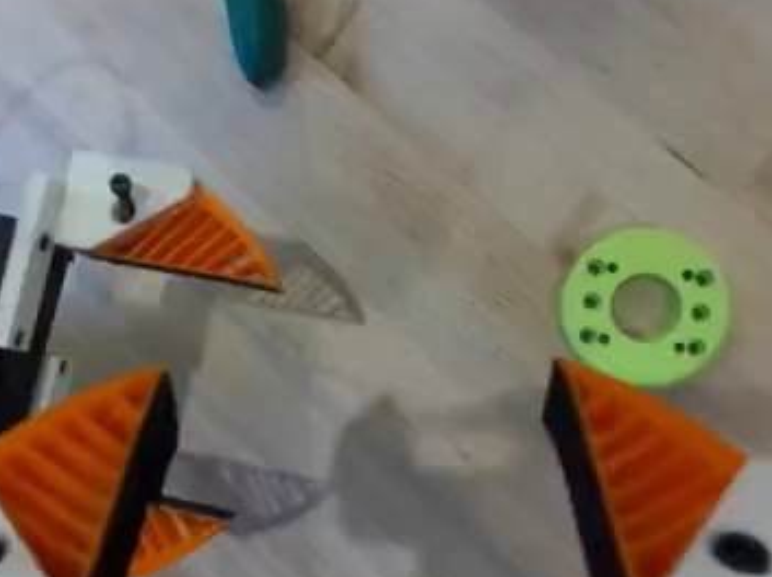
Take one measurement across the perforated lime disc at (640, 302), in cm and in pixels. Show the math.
Physical span ~ 9.0 cm
Endpoints: (571, 268), (722, 343)
Apparent span = sqrt((722 - 571)**2 + (343 - 268)**2) = 169 px
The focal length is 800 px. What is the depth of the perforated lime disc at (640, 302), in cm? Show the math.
Depth = focal length * physical span / apparent span = 800 * 9.0 / 169 = 42.6 cm
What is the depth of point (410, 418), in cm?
47.9
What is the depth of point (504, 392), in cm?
47.1
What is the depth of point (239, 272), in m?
0.340
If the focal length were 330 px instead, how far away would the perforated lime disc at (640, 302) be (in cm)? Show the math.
Depth = focal length * physical span / apparent span = 330 * 9.0 / 169 = 17.6 cm
